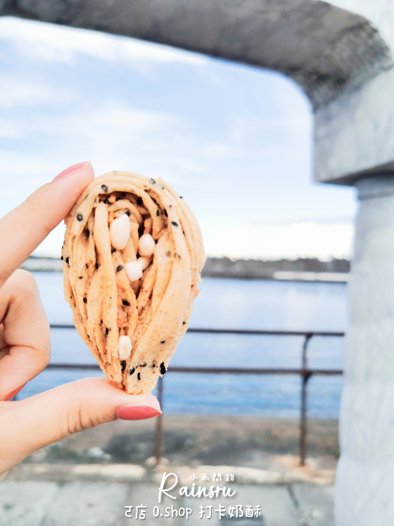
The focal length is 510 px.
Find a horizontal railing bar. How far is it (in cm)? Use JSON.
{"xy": [238, 332], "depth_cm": 383.4}
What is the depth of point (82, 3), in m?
2.412
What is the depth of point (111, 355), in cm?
166.3
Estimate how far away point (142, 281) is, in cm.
167.0
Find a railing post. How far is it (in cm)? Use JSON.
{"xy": [304, 402], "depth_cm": 390.4}
